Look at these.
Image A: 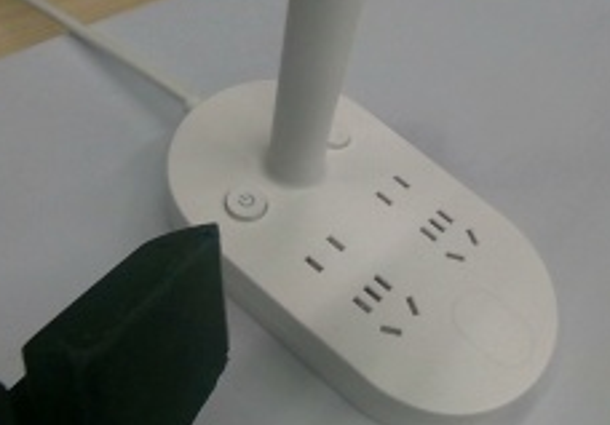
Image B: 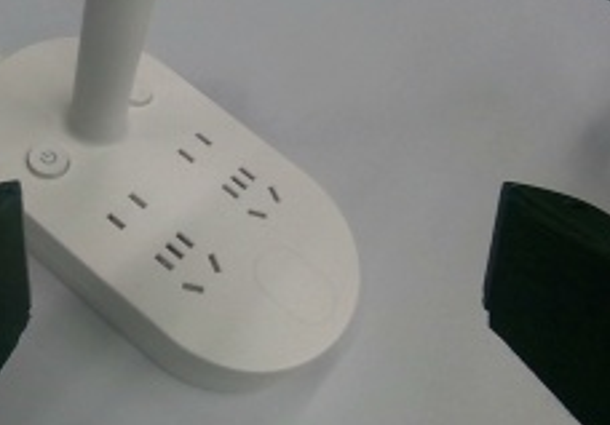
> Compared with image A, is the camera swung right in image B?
yes
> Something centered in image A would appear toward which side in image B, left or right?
left
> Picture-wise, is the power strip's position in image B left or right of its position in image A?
left
